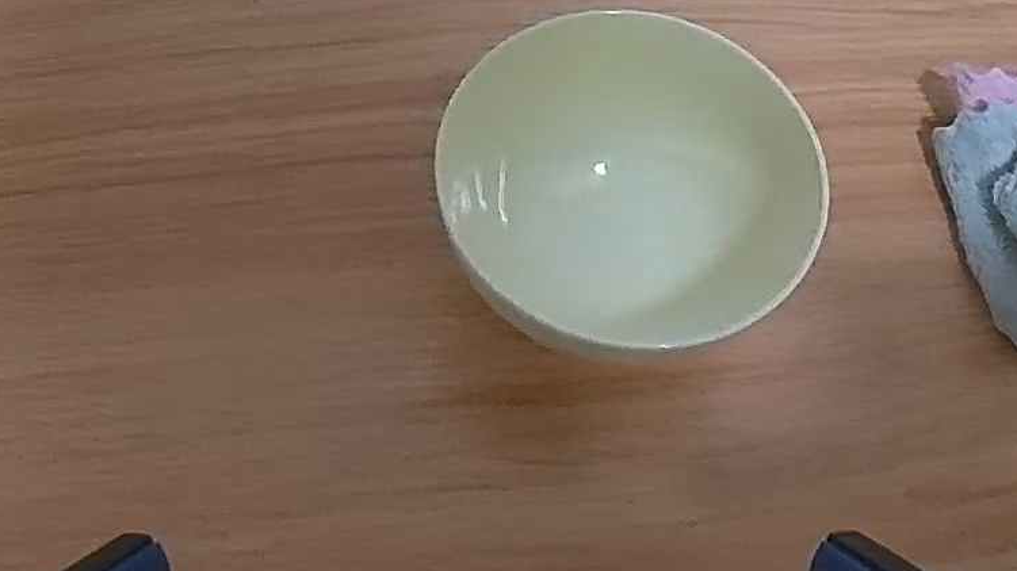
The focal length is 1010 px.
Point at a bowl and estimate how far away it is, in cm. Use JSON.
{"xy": [630, 179], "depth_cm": 33.8}
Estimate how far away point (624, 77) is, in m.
0.33
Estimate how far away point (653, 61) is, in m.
0.33
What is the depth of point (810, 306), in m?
0.35
